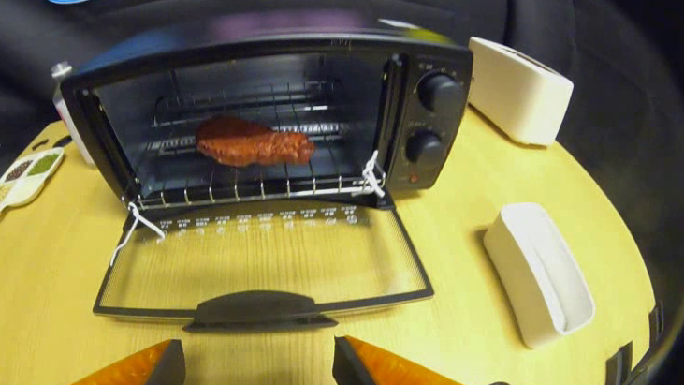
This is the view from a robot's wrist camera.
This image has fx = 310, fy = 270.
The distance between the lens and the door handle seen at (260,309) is 20.5 centimetres.
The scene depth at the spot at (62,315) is 17.5 centimetres.
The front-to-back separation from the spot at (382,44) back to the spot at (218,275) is 3.6 centimetres.
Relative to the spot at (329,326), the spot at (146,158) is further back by 6.7 centimetres.
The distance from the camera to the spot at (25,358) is 12.3 centimetres.
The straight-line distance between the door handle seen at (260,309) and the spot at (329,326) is 5.6 centimetres.
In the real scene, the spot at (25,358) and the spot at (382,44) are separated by 44.7 centimetres, point to point.
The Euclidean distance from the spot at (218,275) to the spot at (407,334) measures 17.1 centimetres.
